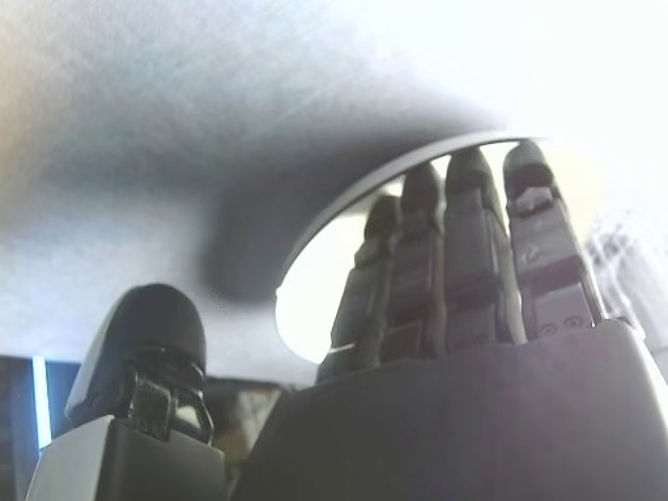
### From where the camera sits, does the spot at pixel [327, 168] lie nearer than the spot at pixel [149, 30]? (Y/N)
N

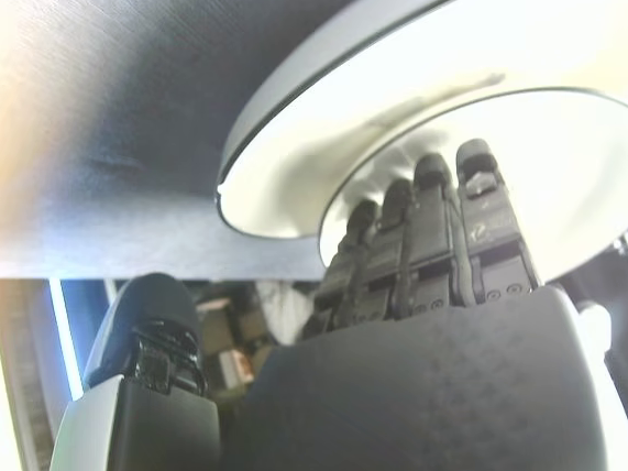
### From where the camera sits, does the spot at pixel [103, 230] lie nearer than the spot at pixel [64, 99]? (Y/N)
N

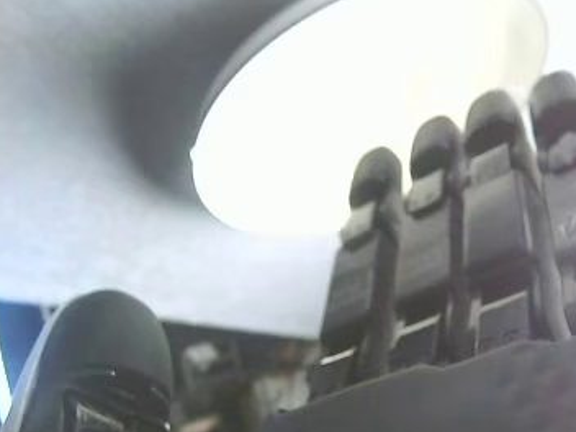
### From where the camera sits, does the spot at pixel [144, 105] lie nearer than the spot at pixel [115, 31]? (Y/N)
N

